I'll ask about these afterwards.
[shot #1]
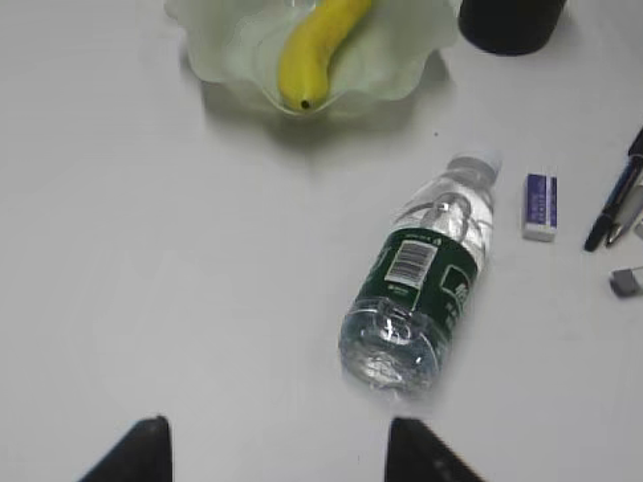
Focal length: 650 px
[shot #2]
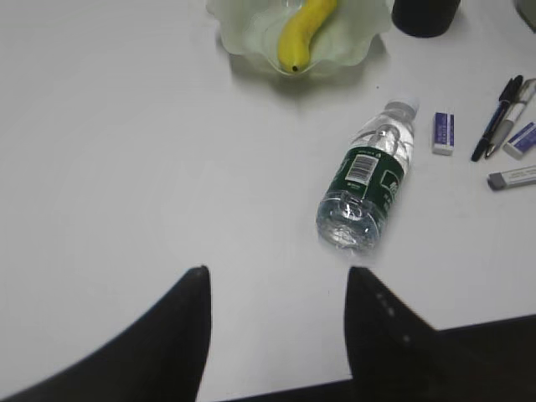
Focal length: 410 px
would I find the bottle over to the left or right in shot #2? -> right
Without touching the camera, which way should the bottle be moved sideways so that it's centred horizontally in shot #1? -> left
